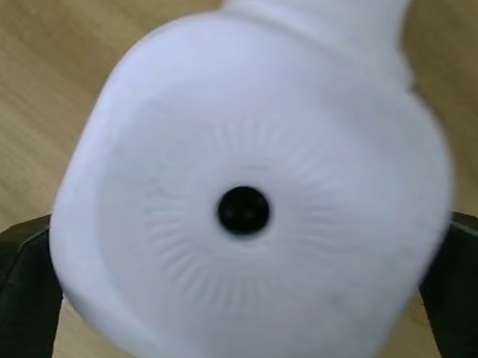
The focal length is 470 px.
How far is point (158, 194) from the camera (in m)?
0.071
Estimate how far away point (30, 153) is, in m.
0.117
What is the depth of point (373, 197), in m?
0.070
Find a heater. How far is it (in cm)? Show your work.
Location: (253, 211)
Endpoints: (128, 53), (450, 205)
Size in pixels = √((450 − 128)² + (205 − 53)²) = 356 px
Actual size ≈ 5.7 cm
Depth = focal length × actual size ÷ size in pixels = 470 × 5.7 ÷ 356 = 7.5 cm
